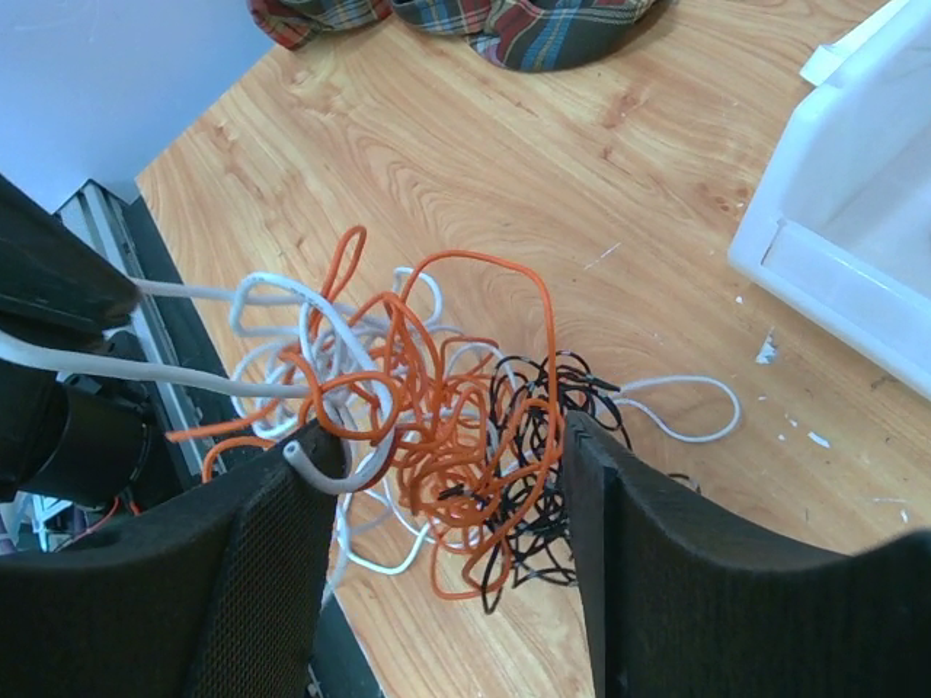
The photo places the plaid cloth near x=547, y=35 at a depth of 38.0 centimeters.
To line up with the plaid cloth near x=547, y=35, the gripper must shift right.
